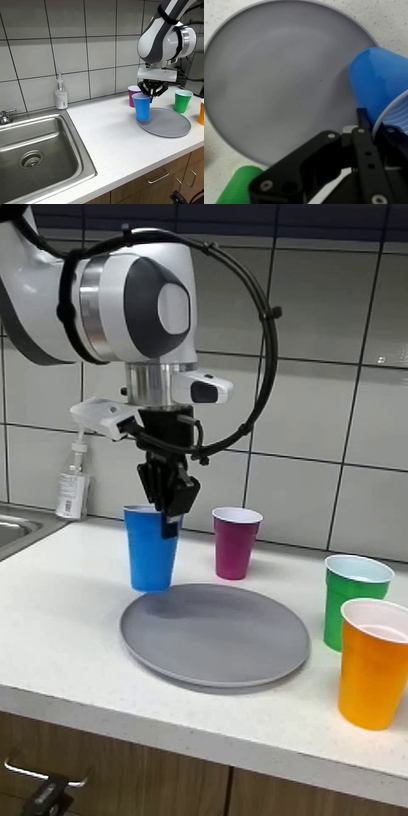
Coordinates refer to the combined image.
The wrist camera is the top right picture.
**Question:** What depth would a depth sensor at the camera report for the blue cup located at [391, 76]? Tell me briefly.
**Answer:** Close to 0.142 metres.

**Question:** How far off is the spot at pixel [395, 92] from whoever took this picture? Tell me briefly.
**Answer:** 0.126 metres, roughly.

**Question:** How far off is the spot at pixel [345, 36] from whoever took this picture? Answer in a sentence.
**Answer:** That's 0.254 metres.

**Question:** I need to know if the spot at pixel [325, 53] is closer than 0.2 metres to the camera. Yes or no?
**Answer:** No.

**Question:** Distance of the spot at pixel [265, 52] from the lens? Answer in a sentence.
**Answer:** I'd say 0.278 metres.

